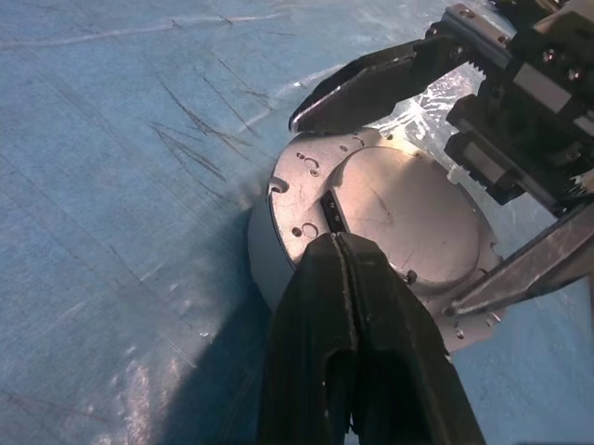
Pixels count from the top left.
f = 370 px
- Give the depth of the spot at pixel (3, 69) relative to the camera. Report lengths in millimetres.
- 131 mm.
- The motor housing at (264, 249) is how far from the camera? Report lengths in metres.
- 0.117 m.
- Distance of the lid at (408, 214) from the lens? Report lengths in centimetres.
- 12.7 cm.
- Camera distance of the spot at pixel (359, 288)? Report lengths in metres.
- 0.070 m.
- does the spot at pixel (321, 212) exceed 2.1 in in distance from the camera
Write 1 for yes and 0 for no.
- 1
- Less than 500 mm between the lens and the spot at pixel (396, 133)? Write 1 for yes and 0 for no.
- 1
